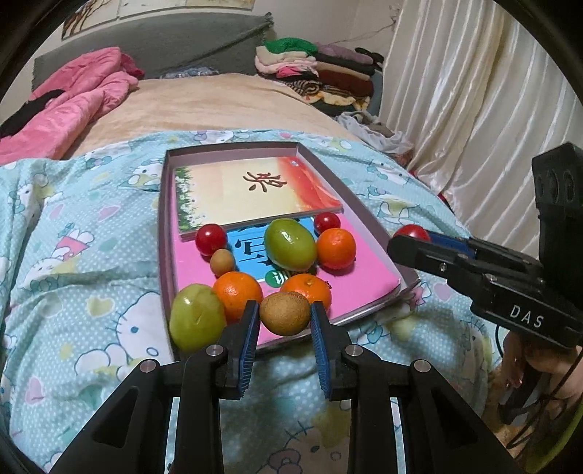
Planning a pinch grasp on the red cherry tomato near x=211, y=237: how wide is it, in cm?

around 2.9 cm

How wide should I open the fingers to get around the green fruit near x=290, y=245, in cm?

around 5.2 cm

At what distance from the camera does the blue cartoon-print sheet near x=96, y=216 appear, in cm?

around 19.9 cm

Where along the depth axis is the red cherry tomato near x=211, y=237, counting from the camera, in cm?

around 19.3 cm

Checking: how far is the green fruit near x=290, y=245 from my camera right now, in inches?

around 7.7 in

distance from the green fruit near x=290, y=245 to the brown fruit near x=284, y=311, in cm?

around 9.2 cm

